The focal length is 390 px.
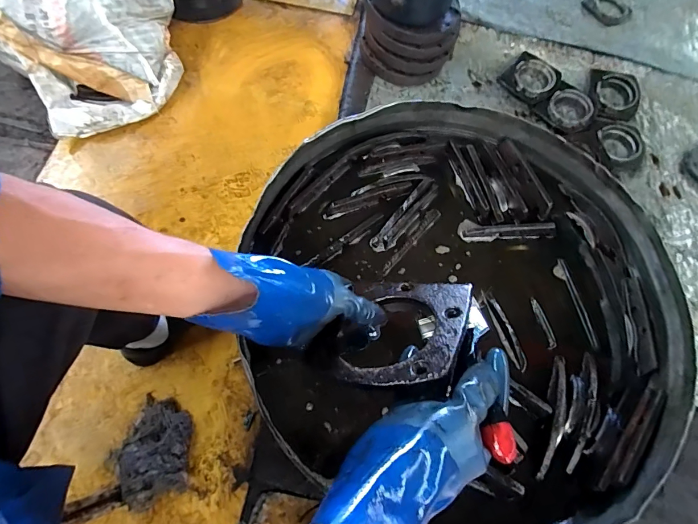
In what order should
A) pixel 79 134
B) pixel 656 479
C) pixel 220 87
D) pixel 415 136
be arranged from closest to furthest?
pixel 656 479 < pixel 415 136 < pixel 79 134 < pixel 220 87

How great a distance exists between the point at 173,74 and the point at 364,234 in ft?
2.758

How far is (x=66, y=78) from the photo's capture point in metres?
0.962

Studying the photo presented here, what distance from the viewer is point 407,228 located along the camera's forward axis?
580mm

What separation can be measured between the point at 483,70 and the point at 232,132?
76.8 centimetres

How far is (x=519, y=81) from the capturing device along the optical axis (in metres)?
1.168

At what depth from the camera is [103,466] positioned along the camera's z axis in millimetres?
741

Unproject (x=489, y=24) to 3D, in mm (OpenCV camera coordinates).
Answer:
(439, -744, 1231)

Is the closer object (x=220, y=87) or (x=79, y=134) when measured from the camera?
(x=79, y=134)

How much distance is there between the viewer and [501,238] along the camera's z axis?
592 mm

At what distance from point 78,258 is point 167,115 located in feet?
2.837

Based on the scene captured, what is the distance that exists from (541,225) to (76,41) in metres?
1.098

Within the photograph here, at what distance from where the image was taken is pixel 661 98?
1159 millimetres

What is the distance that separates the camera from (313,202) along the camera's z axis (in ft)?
1.926

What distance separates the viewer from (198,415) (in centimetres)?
79.5

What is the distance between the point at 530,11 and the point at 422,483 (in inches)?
61.60

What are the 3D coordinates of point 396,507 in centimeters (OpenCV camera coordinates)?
(2.9, 14.7, 23.6)

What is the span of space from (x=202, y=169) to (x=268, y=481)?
74.1 centimetres

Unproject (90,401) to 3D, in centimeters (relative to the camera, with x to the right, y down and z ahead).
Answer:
(-51.3, 27.6, 78.0)

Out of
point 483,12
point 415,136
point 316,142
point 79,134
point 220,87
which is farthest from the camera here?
point 483,12

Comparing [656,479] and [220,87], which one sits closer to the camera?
[656,479]

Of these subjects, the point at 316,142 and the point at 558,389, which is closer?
the point at 558,389

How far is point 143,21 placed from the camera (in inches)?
39.95
